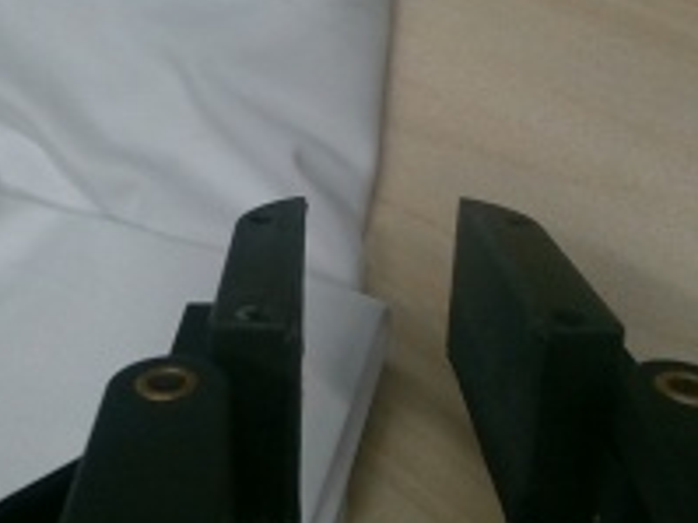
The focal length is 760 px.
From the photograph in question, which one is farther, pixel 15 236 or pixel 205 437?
pixel 15 236

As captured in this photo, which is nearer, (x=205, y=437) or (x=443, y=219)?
(x=205, y=437)

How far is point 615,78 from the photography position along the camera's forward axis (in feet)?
0.456

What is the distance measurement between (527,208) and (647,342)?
0.029m

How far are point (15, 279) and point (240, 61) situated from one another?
6.5 centimetres

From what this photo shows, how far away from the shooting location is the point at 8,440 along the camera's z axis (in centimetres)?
14.0

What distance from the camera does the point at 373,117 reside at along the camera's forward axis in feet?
0.481

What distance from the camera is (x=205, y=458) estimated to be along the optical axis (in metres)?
0.061

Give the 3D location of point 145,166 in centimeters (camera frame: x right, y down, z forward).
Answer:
(-4.2, -2.0, 15.4)

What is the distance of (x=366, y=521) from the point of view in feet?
0.418

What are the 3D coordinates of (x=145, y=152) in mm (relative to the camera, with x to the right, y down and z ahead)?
(-42, -23, 155)

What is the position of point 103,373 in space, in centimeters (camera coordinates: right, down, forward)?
(-4.6, 2.1, 14.0)

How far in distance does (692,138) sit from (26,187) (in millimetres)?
131

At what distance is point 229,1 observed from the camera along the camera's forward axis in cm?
16.1

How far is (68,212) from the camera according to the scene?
15.5cm

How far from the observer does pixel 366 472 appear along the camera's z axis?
130 mm

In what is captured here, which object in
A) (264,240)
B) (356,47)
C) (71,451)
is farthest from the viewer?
(356,47)

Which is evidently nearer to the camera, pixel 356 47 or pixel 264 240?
pixel 264 240

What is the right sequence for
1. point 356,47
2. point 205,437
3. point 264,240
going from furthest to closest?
point 356,47
point 264,240
point 205,437

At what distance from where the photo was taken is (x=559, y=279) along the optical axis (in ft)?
0.271

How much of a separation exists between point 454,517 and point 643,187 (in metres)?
0.063

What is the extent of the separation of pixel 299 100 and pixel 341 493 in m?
0.074
